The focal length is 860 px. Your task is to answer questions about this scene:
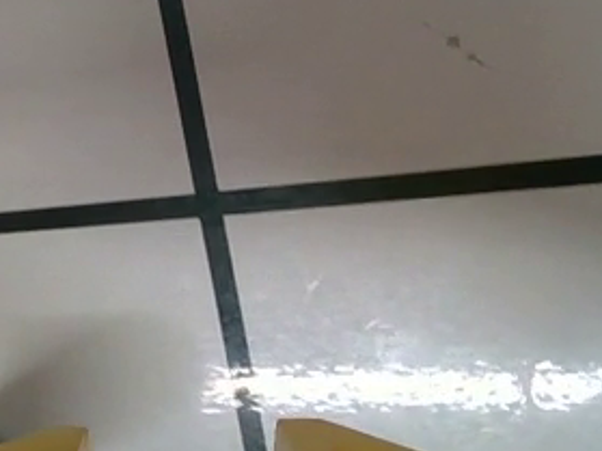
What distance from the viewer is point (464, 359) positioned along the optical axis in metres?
0.13

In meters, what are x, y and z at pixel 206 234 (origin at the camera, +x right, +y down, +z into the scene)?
(-0.015, 0.001, 0.135)

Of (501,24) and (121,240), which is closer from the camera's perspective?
(501,24)

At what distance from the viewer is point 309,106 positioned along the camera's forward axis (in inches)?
4.92

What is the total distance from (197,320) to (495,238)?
48 millimetres

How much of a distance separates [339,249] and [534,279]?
0.03m

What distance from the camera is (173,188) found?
0.13m

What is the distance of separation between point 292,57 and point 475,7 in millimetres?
26

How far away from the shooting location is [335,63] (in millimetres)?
122

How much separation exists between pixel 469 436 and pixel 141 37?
78mm

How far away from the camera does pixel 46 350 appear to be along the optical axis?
15.0 centimetres

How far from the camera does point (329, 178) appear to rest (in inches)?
5.03

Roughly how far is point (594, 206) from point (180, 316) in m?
0.06

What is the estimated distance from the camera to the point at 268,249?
134 millimetres

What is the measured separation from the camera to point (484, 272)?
0.416ft

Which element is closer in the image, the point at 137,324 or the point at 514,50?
the point at 514,50

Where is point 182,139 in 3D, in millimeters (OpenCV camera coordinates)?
(-18, -13, 131)

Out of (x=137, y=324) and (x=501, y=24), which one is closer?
(x=501, y=24)

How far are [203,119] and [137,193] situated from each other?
1.7cm

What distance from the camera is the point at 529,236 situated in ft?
0.41

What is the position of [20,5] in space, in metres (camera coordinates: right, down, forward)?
(-0.045, -0.035, 0.130)
